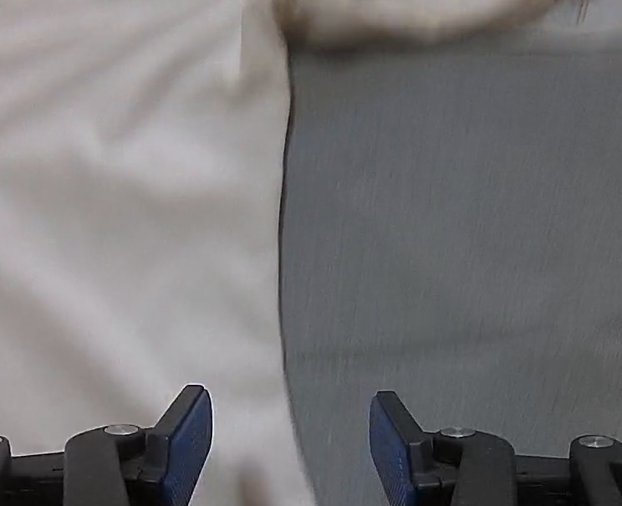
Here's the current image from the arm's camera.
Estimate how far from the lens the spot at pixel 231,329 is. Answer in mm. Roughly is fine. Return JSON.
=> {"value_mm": 250}
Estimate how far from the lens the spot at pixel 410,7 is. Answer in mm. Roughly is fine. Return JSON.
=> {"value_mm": 380}
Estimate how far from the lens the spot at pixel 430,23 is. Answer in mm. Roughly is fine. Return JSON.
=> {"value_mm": 370}
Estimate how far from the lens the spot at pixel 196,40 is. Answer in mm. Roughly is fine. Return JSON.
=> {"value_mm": 354}
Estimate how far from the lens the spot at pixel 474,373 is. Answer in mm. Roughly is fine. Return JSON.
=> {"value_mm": 246}
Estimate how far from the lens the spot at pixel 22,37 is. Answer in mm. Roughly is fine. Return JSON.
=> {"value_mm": 347}
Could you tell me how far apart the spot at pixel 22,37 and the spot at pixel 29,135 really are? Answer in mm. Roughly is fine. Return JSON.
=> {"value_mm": 87}
